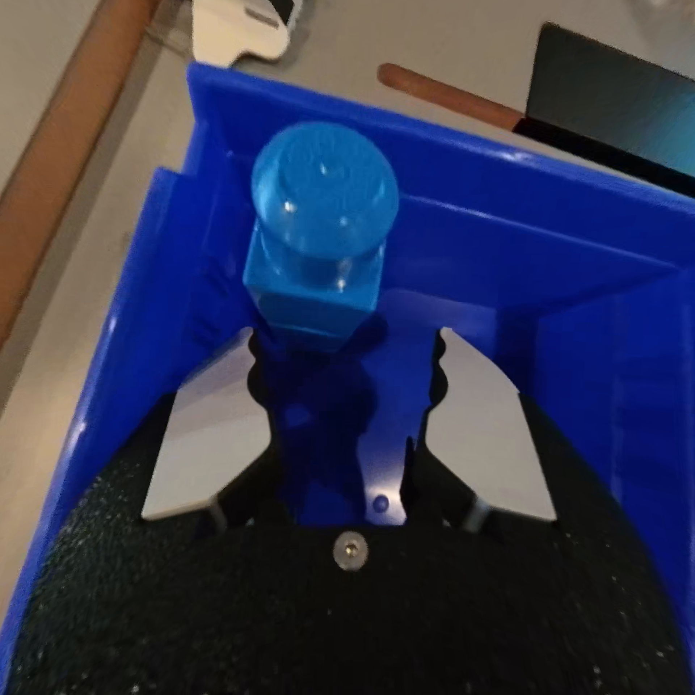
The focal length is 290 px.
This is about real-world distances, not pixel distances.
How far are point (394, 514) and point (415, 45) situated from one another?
1.096 ft

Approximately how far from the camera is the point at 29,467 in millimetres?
154

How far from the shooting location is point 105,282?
0.562 feet

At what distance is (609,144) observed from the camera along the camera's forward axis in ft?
0.765

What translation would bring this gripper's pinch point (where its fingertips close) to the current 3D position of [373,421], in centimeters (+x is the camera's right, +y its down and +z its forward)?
(1.6, 5.4, 3.4)

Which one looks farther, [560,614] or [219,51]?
[219,51]

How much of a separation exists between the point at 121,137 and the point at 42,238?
0.079 meters

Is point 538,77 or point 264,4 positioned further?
point 538,77

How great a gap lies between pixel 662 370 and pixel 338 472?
16.4cm

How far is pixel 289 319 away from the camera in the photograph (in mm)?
99

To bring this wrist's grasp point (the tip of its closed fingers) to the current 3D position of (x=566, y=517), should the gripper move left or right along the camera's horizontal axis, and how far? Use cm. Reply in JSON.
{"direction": "right", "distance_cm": 4.4}

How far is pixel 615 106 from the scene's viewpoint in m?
0.240

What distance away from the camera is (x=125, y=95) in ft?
0.616

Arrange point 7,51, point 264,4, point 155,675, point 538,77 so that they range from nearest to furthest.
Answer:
point 155,675
point 7,51
point 264,4
point 538,77

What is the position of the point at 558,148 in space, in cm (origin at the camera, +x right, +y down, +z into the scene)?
(17.0, -16.0, 23.5)

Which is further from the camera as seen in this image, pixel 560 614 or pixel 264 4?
pixel 264 4

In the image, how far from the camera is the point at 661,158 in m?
0.238

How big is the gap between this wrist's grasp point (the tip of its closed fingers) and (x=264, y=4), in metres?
0.222

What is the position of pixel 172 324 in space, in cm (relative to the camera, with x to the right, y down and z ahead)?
(-5.6, -0.7, 9.2)

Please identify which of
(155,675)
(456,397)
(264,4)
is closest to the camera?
(155,675)

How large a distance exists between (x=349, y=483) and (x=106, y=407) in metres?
0.133

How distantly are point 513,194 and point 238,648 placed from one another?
143 mm

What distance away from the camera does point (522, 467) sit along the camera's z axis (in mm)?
68

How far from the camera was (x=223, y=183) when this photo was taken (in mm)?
110

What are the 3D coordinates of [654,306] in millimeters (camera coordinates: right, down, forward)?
(143, -19, 136)

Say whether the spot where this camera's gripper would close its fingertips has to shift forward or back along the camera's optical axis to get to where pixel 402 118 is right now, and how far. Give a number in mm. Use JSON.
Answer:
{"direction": "back", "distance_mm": 49}

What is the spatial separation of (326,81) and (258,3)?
0.056 m
